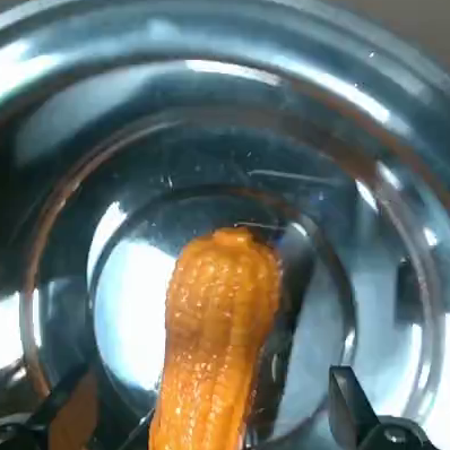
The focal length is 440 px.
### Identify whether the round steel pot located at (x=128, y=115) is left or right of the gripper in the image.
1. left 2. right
1

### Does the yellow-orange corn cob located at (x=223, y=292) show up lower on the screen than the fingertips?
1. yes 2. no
2

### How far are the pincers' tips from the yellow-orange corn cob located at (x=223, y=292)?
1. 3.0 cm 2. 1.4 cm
1

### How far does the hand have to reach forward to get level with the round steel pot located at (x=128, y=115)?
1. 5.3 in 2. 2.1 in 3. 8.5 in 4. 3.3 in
2

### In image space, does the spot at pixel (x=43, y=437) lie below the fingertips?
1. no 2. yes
2

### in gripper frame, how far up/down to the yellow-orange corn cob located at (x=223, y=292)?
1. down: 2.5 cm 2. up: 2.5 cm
2

